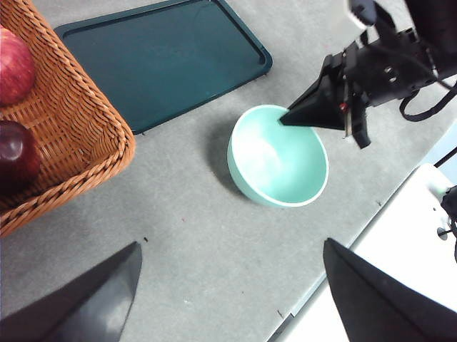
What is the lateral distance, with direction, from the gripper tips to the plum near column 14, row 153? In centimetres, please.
17.4 to the left
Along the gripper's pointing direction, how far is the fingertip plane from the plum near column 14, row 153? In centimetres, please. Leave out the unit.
14.0
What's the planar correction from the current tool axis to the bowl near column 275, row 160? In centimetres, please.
5.2 to the right / 6.2 down
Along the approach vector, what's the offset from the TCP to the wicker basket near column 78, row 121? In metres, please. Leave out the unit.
0.211
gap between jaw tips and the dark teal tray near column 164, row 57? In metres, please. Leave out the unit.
0.366
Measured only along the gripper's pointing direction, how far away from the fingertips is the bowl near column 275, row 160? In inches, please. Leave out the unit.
11.5
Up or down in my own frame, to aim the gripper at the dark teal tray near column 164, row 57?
up
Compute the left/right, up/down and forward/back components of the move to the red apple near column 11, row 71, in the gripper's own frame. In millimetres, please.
193 to the left / 54 up / 187 forward
